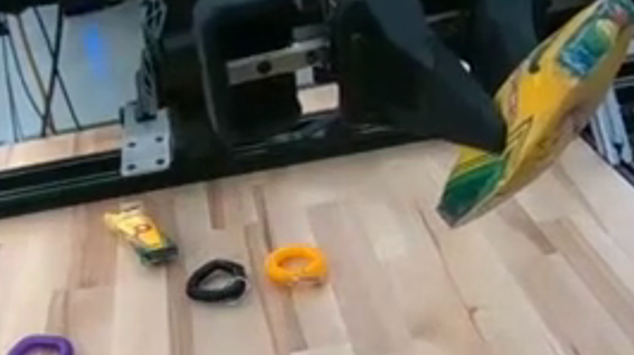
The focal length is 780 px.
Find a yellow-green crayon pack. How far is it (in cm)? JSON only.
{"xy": [558, 84], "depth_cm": 22.2}
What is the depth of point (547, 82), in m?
0.227
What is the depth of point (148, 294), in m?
0.645
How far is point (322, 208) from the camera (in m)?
0.711
